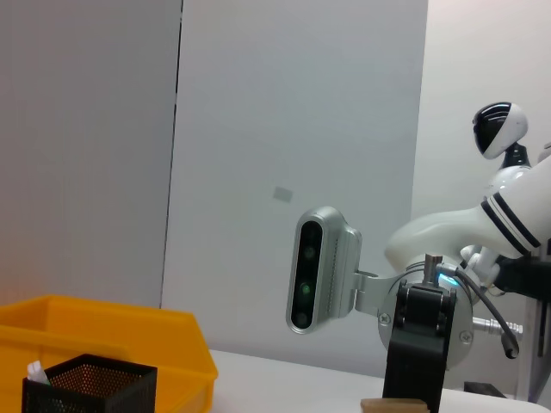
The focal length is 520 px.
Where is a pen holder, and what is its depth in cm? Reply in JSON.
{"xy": [90, 387], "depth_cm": 44.0}
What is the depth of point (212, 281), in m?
0.885
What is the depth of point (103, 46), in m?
0.687
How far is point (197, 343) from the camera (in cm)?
56.7
